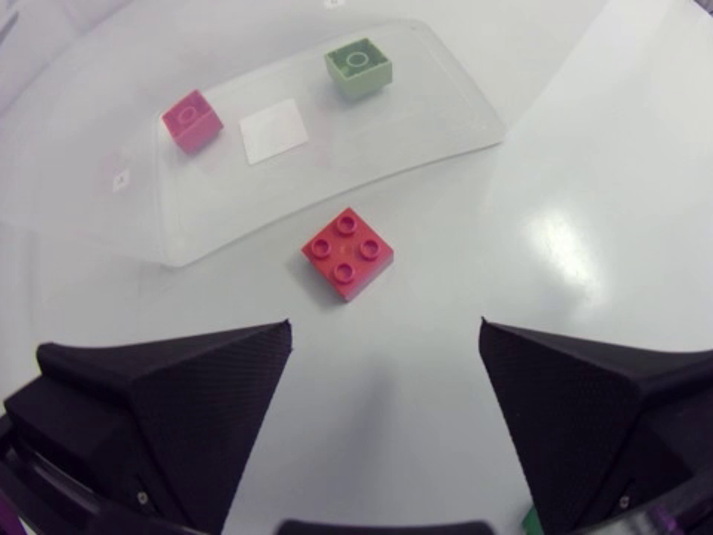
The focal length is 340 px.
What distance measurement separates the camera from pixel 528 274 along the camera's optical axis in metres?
0.165

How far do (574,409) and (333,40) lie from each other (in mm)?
269

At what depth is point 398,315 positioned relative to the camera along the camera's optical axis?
0.167 metres

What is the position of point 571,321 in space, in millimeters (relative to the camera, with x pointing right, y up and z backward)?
(116, -32, -156)

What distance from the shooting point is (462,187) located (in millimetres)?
179

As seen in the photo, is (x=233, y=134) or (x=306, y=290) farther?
(x=233, y=134)

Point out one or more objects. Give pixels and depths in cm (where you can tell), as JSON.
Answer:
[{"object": "pale green brick", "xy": [358, 67], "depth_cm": 18.0}, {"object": "pink brick", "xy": [190, 121]}, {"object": "red brick", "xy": [349, 254], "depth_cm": 15.7}]

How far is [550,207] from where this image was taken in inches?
6.74

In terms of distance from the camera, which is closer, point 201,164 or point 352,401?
point 352,401

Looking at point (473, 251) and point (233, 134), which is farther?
point (233, 134)

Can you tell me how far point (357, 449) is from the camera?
0.154m

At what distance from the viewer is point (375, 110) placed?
19.6 centimetres

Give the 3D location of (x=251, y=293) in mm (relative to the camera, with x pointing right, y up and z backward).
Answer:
(-57, -15, -178)

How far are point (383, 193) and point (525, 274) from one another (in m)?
0.090

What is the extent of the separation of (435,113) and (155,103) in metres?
0.230

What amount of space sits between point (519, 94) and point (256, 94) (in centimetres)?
18.7

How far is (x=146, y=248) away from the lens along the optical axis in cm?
19.2

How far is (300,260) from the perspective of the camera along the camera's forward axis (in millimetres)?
179
